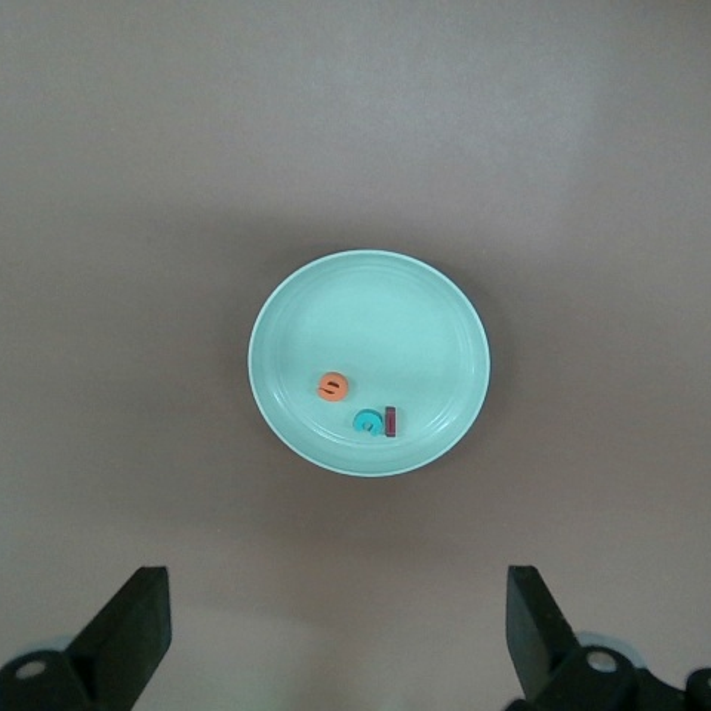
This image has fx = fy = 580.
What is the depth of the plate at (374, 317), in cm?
47.6
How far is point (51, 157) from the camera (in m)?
0.449
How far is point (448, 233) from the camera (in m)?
0.459
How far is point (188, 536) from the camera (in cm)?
56.1
